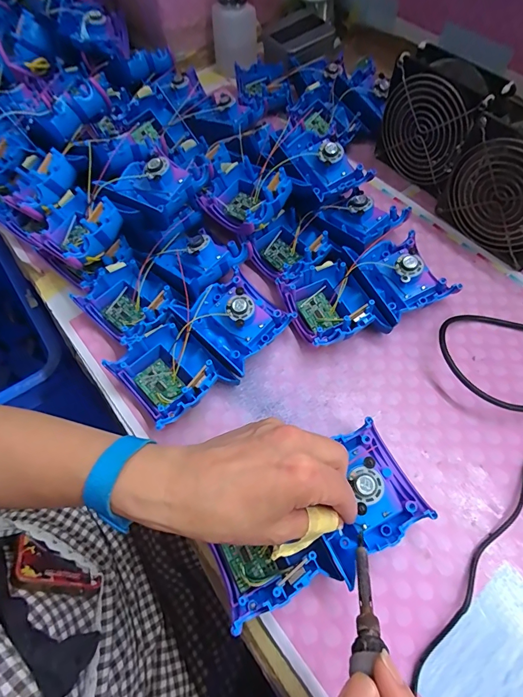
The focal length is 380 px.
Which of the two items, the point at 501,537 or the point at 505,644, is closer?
the point at 505,644

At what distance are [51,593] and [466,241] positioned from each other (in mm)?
542

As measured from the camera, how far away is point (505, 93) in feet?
1.209

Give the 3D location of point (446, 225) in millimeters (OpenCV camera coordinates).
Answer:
(217, -144, 442)

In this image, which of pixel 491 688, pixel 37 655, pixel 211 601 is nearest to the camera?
pixel 491 688

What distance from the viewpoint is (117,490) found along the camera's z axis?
0.220m

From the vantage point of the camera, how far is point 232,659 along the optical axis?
44.2cm

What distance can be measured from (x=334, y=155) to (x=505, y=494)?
0.356 meters

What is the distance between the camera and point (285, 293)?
1.230ft

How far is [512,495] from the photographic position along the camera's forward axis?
302 mm

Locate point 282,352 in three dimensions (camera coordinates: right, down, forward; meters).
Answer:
(0.021, 0.004, 0.371)

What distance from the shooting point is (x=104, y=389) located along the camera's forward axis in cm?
35.8

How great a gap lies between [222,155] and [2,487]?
0.386m

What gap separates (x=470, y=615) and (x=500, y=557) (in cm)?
4.8

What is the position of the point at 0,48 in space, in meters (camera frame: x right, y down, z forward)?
(-0.340, -0.391, 0.493)

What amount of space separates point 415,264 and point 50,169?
0.368m

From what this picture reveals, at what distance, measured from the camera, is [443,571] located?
0.279 m

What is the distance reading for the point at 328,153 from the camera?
15.69 inches

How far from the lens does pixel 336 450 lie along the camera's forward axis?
0.245 m

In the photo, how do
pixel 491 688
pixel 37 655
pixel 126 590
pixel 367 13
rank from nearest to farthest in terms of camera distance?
1. pixel 491 688
2. pixel 37 655
3. pixel 126 590
4. pixel 367 13

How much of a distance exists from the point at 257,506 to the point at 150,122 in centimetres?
48.9

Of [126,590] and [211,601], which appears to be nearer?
[126,590]

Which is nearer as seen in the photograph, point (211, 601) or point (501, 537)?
point (501, 537)
